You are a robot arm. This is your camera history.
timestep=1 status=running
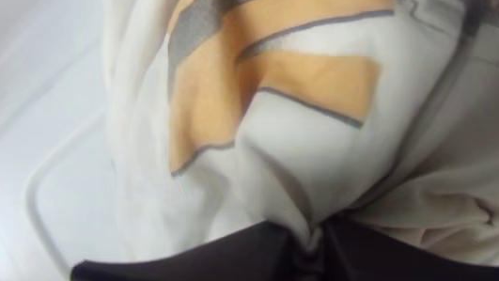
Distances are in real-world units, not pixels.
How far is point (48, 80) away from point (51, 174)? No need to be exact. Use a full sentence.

The direct distance between point (48, 80) and point (51, 174) works out to 49 millimeters.

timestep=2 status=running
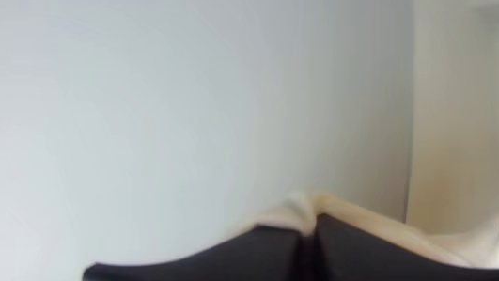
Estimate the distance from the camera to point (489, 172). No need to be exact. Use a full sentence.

Point (489, 172) lies at roughly 1520 millimeters from the camera.

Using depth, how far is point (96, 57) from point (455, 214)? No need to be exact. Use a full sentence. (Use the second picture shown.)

In the real scene, point (96, 57) and point (455, 214) are separated by 1744 millimeters, point to point.

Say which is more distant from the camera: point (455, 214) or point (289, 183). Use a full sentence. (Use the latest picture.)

Of point (455, 214) and point (289, 183), the one sitting further away is point (455, 214).

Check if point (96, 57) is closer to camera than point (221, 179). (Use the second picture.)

yes

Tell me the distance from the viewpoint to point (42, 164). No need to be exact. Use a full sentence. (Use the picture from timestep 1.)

Looking through the camera, point (42, 164) is about 153 millimeters away.

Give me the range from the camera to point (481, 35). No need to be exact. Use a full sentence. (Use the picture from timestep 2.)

Point (481, 35) lies at roughly 1450 millimeters from the camera.

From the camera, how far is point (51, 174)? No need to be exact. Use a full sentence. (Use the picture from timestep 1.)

The range from the camera to point (51, 174) is 154 millimeters.

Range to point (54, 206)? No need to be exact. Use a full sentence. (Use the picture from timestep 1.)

Along the camera's viewing axis, point (54, 206) is 156 millimeters out.

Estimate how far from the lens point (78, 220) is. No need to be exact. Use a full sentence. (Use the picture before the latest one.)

Looking through the camera, point (78, 220) is about 157 millimeters away.

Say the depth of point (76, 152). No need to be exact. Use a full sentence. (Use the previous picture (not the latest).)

Point (76, 152) sits 153 millimeters from the camera.

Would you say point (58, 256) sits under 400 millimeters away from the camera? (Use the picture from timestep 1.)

yes

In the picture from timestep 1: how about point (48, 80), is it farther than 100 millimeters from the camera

yes

